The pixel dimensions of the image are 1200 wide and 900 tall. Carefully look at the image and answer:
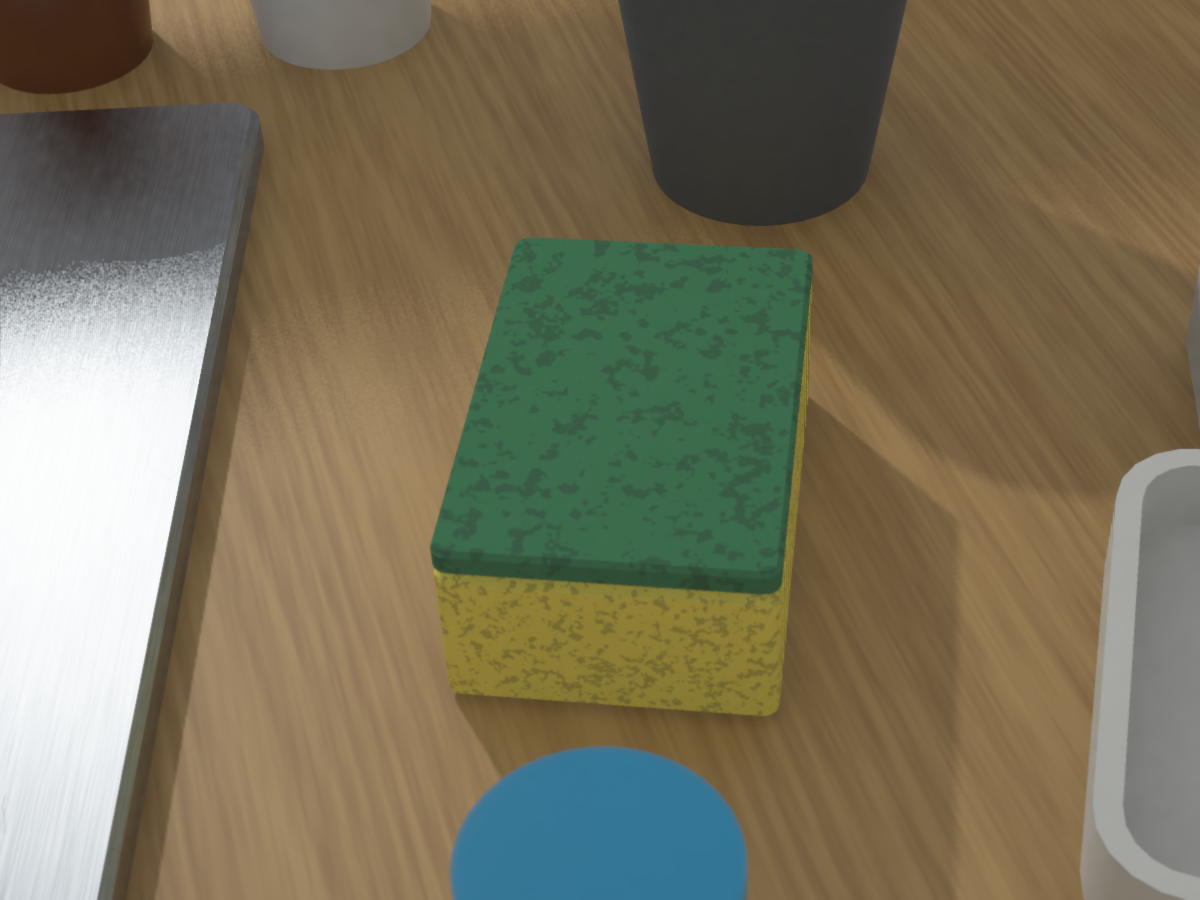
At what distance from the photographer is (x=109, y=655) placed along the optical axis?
396mm

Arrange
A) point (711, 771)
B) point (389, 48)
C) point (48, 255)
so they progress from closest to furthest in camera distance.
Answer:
point (711, 771) → point (48, 255) → point (389, 48)

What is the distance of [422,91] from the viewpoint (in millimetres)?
568

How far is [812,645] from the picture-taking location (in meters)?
0.41

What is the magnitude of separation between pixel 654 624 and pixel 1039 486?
107 mm

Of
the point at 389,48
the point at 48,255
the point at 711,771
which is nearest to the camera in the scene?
the point at 711,771

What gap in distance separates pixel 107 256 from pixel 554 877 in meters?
0.33

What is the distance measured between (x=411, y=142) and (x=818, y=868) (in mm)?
258

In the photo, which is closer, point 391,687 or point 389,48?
point 391,687

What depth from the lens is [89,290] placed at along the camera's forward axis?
48.5cm

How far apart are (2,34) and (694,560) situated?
0.30 metres

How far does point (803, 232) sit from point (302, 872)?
219mm

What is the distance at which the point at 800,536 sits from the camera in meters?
0.43

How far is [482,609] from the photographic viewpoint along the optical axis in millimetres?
381

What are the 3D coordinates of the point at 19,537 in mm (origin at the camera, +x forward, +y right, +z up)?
(422, -120, -18)

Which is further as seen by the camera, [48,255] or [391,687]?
[48,255]

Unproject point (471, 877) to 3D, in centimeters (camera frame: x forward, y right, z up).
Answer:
(20.4, -1.3, -4.3)

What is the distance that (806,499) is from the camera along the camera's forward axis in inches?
17.22

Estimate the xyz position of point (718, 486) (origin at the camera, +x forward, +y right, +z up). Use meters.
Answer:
(0.383, 0.022, -0.007)

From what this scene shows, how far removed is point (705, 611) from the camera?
1.223 ft

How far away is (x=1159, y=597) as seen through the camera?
407mm

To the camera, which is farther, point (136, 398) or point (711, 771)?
point (136, 398)

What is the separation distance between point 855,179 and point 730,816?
1.081 ft
